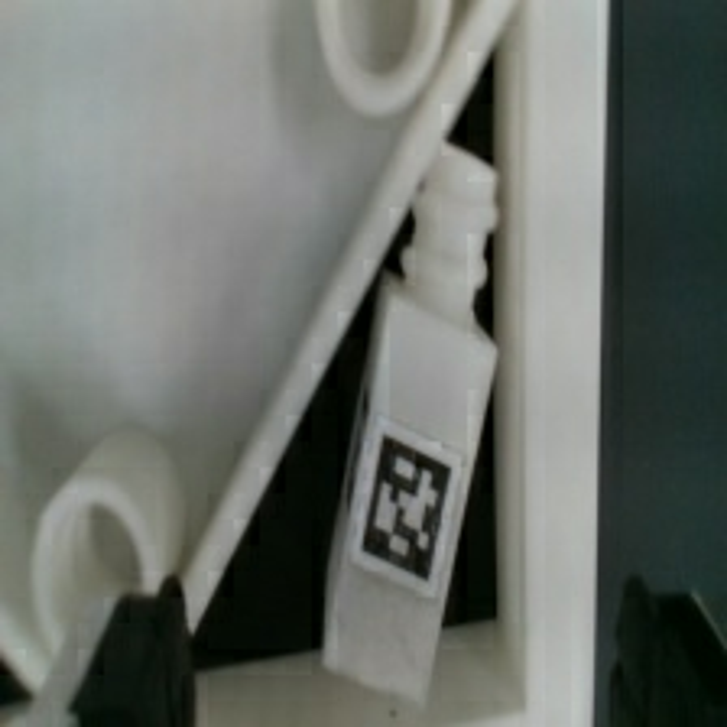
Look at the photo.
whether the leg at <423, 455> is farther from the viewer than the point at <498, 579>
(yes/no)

No.

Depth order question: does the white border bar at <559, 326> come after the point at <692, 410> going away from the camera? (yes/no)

No.

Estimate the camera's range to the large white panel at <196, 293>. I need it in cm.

15.8 cm.

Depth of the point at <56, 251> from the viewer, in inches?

6.0 in.

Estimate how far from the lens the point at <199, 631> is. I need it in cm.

17.2 cm.

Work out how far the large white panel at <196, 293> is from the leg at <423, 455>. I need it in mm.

75 mm.

